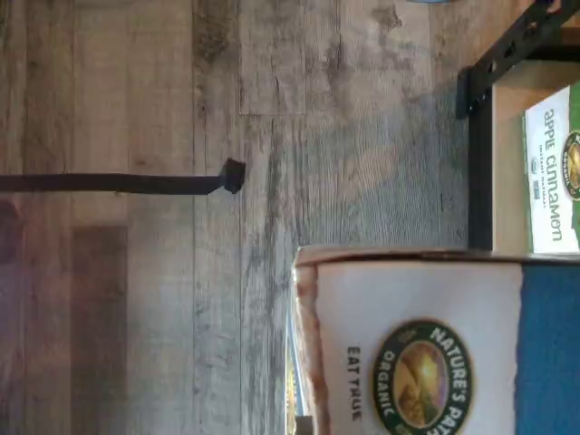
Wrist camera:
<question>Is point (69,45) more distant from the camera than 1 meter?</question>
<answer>No.</answer>
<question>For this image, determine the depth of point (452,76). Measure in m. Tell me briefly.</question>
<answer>Along the camera's viewing axis, point (452,76) is 0.567 meters out.</answer>
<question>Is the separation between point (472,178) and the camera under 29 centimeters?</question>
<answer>No.</answer>
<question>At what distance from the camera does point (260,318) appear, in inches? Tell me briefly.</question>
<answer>The range from the camera to point (260,318) is 21.5 inches.</answer>
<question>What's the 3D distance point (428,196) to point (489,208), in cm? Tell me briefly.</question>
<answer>The distance from point (428,196) to point (489,208) is 8.1 centimeters.</answer>
